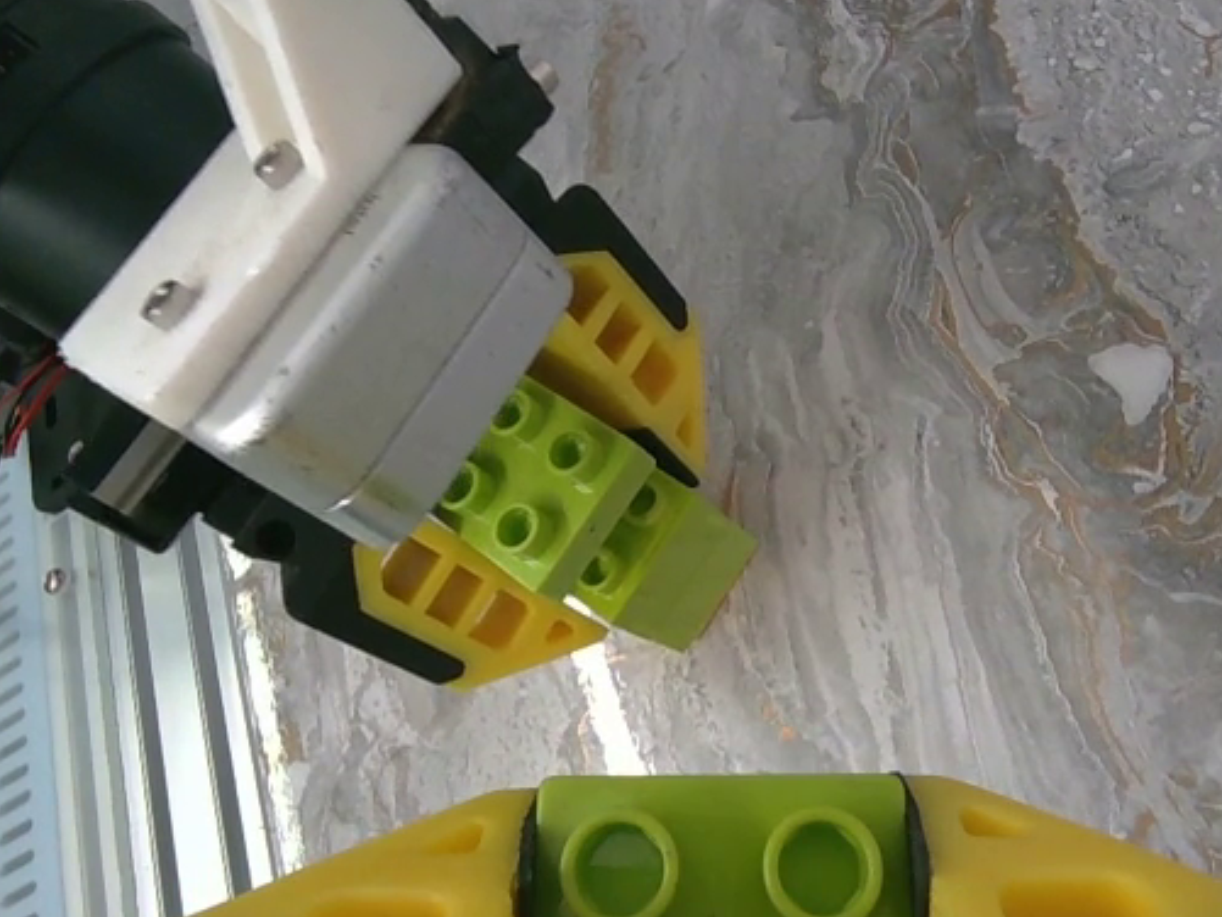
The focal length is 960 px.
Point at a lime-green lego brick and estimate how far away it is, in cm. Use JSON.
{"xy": [664, 571], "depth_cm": 19.7}
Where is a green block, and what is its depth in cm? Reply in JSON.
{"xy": [713, 913], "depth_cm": 7.6}
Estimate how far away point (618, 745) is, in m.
0.265
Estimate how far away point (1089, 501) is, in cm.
23.6
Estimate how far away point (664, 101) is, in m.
0.326
